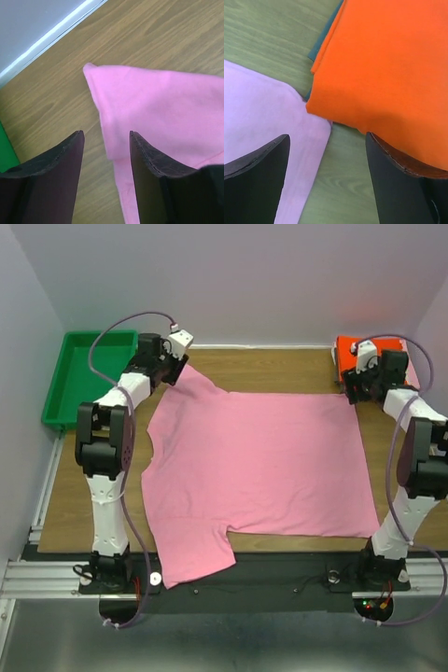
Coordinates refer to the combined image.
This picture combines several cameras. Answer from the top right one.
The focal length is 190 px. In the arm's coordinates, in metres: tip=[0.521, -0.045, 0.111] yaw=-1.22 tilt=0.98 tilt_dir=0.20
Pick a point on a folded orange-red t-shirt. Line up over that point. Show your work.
Folded orange-red t-shirt: at (402, 70)
Spot straight below the gripper: (315, 134)
Gap right in the picture ≈ 0.071 m
Gap up in the picture ≈ 0.060 m
Picture right, in the arm's axes = (cos(yaw), sin(yaw)) = (cos(-1.22), sin(-1.22)) = (0.344, -0.939)
Picture up, in the arm's axes = (-sin(yaw), cos(yaw)) = (0.939, 0.344)
Move = gap right × picture right + gap up × picture up = 0.071 × (0.344, -0.939) + 0.060 × (0.939, 0.344) = (0.081, -0.046) m
Target = tip + move = (0.521, -0.045) + (0.081, -0.046) = (0.602, -0.091) m
Length of the move = √(0.081² + (-0.046)²) = 0.093 m
Lined up to begin with (within 0.02 m)? 0.093 ≥ 0.02, so no
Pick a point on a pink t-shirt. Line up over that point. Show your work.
Pink t-shirt: at (240, 108)
Spot straight below the gripper: (315, 134)
Gap right in the picture ≈ -0.087 m
Gap up in the picture ≈ 0.032 m
Picture right, in the arm's axes = (cos(yaw), sin(yaw)) = (cos(-1.22), sin(-1.22)) = (0.344, -0.939)
Picture up, in the arm's axes = (-sin(yaw), cos(yaw)) = (0.939, 0.344)
Move = gap right × picture right + gap up × picture up = -0.087 × (0.344, -0.939) + 0.032 × (0.939, 0.344) = (0.000, 0.093) m
Target = tip + move = (0.521, -0.045) + (0.000, 0.093) = (0.521, 0.048) m
Length of the move = √(0.000² + 0.093²) = 0.093 m
Lined up to begin with (within 0.02 m)? 0.093 ≥ 0.02, so no
